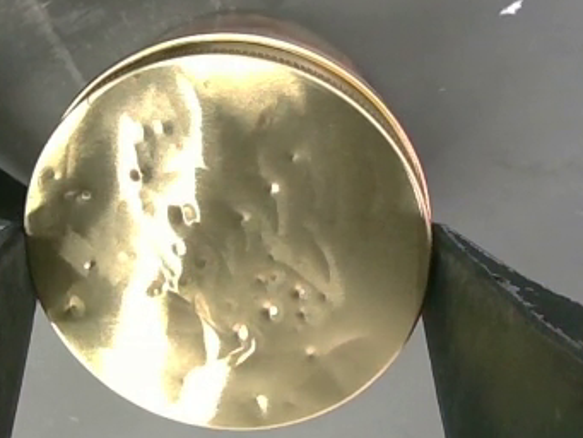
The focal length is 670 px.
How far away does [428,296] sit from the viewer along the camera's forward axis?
0.146 metres

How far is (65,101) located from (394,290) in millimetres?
113

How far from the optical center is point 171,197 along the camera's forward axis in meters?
0.129

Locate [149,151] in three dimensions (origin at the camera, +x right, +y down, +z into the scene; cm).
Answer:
(-2.7, -1.3, 12.6)

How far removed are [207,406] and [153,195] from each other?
0.047m

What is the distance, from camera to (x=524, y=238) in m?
0.209

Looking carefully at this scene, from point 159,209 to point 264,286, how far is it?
2.6 centimetres

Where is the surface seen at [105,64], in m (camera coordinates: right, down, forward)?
(-0.054, -0.044, 0.186)

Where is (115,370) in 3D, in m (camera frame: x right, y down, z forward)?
(-0.037, 0.032, 0.143)

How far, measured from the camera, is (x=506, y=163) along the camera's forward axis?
0.200 m

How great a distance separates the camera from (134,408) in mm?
231

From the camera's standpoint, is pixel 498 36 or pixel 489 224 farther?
pixel 489 224

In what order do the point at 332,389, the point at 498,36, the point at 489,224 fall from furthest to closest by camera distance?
the point at 489,224 > the point at 498,36 > the point at 332,389

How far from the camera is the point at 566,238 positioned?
8.25 inches

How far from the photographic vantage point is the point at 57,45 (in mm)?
184

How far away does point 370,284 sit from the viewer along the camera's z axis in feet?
0.437

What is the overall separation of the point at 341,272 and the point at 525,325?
43 millimetres

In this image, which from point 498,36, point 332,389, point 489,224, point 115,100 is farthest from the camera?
point 489,224

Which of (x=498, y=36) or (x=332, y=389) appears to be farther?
(x=498, y=36)

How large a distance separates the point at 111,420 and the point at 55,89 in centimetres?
11.5

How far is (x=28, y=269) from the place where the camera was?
0.437 ft

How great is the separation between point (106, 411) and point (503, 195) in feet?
0.485

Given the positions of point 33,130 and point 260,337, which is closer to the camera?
point 260,337
